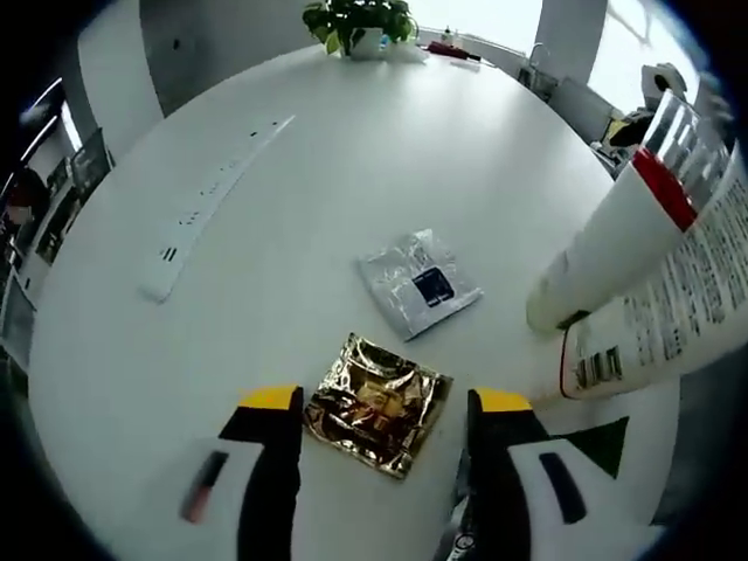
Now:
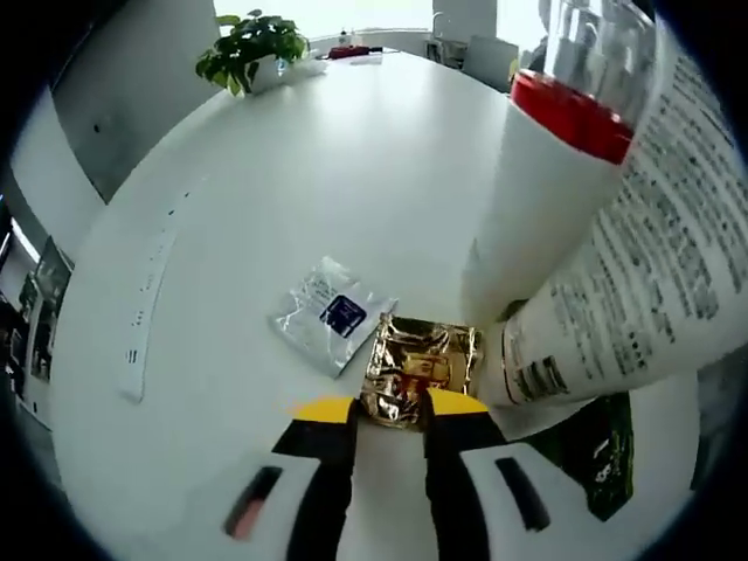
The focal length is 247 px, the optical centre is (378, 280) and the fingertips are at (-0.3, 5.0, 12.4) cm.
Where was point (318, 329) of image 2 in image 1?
[407, 288]
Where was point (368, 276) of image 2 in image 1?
[459, 260]
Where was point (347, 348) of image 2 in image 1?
[427, 318]
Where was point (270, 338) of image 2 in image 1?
[353, 283]
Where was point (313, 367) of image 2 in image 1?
[387, 323]
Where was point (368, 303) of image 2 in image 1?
[459, 284]
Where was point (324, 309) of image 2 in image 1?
[418, 274]
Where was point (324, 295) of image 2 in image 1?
[421, 261]
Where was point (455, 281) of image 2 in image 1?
[525, 287]
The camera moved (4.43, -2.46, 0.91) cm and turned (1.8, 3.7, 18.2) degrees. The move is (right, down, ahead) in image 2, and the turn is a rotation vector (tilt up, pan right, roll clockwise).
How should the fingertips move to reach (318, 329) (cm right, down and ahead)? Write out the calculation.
Match in image 1: (407, 288)
Lens distortion: small
Without the rotation = (407, 288) rotated by (-1.8, -3.7, -18.2) degrees = (393, 289)
Shift in x = 393 - 318 = 75 px
Pixels from centre = 393 - 378 = 15 px
Depth = (focal length * move right - pixels from centre * move ahead) / shift = (247 * 4.43 - 15 * 0.91) / 75 = (1094.21 - 13.65) / 75 = 1080.56 / 75 = 14.4 cm
Right of the camera = (x - centre x) * depth / focal length = (318 - 378) * 14.4 / 247 = -3.5 cm
Down from the camera = (y - centre y) * depth / focal length = (329 - 280) * 14.4 / 247 = 2.9 cm
From the fingertips = (right, down, depth) - fingertips = (-3.5, 2.9, 14.4) - (-0.3, 5.0, 12.4) = (-3.2, -2.1, 2.0) cm
Between the fingers? no
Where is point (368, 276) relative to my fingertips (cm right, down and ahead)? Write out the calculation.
Match in image 1: (459, 260)
Lens distortion: small
Without the rotation = (459, 260) rotated by (-1.8, -3.7, -18.2) degrees = (433, 247)
Shift in x = 433 - 368 = 65 px
Pixels from centre = 433 - 378 = 55 px
Depth = (focal length * move right - pixels from centre * move ahead) / shift = (247 * 4.43 - 55 * 0.91) / 65 = (1094.21 - 50.05) / 65 = 1044.16 / 65 = 16.1 cm
Right of the camera = (x - centre x) * depth / focal length = (368 - 378) * 16.1 / 247 = -0.7 cm
Down from the camera = (y - centre y) * depth / focal length = (276 - 280) * 16.1 / 247 = -0.3 cm
From the fingertips = (right, down, depth) - fingertips = (-0.7, -0.3, 16.1) - (-0.3, 5.0, 12.4) = (-0.4, -5.3, 3.7) cm
Between the fingers? no
